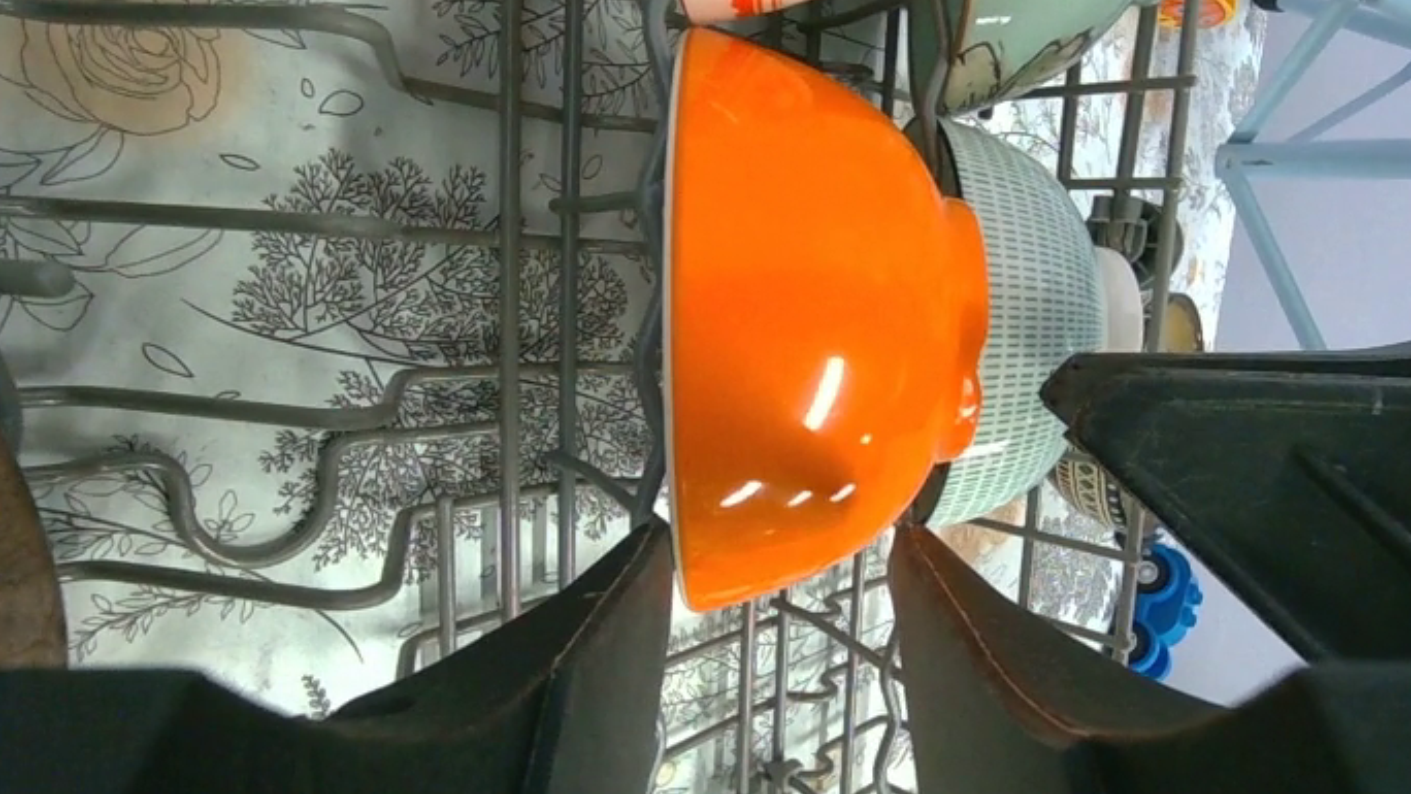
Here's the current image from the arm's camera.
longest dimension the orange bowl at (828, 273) 9.0 centimeters
